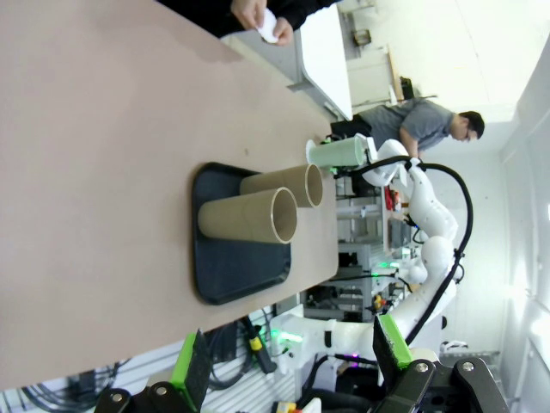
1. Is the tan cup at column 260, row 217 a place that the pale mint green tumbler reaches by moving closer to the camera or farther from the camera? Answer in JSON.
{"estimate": "closer"}
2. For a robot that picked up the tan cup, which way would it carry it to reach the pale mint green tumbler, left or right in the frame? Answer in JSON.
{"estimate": "right"}
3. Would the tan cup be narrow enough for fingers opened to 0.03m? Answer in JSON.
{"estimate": false}
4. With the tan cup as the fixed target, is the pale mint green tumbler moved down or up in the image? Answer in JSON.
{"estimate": "down"}
